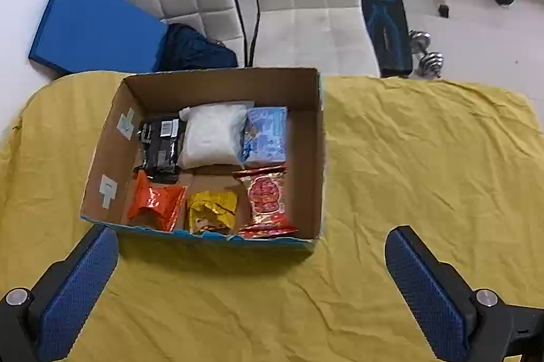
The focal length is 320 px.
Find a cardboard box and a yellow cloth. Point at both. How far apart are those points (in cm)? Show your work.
Cardboard box: at (143, 95), depth: about 56.4 cm
Yellow cloth: at (196, 334), depth: about 41.6 cm
Offset across the image: about 38.8 cm
Depth offset = 56.4 - 41.6 = 14.8 cm
Distance = sqrt(offset across the image^2 + depth offset^2) = sqrt(38.8^2 + 14.8^2) = 41.5 cm
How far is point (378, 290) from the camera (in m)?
0.417
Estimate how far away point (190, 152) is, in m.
0.498
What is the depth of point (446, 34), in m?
1.619
